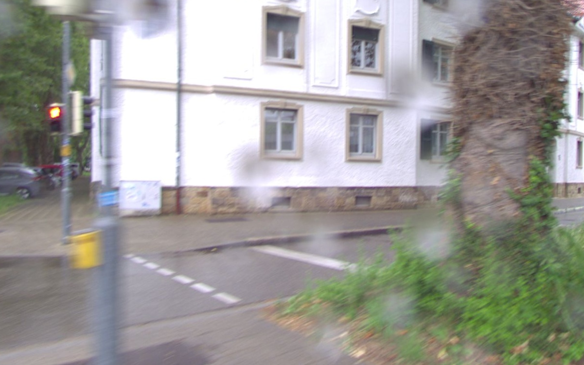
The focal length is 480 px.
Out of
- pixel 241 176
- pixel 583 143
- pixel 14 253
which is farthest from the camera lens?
pixel 583 143

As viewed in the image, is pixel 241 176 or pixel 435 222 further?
pixel 241 176

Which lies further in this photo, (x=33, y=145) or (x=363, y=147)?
(x=33, y=145)

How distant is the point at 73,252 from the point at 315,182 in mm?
8553

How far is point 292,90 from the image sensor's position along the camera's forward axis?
51.9ft

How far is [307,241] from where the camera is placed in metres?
11.1

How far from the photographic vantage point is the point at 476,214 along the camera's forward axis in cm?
473

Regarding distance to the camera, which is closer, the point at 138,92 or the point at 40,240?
the point at 40,240

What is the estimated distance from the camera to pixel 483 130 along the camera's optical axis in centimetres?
469

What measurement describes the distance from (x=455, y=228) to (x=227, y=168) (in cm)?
1133

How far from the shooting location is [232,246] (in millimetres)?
10287

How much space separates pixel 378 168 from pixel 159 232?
28.2 ft

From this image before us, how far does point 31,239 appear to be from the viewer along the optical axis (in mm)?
10786

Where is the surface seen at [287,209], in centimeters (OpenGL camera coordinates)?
(-13, -87, -1593)

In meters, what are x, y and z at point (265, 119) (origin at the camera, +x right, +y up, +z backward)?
(-0.85, 1.98, -15.83)

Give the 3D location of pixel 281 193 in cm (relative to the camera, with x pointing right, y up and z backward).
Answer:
(-32, -34, -1584)

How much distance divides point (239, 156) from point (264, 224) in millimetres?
3268

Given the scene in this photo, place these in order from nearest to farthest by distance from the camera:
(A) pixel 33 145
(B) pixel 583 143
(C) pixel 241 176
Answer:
(C) pixel 241 176
(B) pixel 583 143
(A) pixel 33 145

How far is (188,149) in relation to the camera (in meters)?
15.1

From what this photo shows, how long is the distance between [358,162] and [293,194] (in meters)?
2.72

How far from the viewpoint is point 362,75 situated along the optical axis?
16830mm

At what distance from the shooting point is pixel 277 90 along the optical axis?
51.4ft

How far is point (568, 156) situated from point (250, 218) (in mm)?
22312
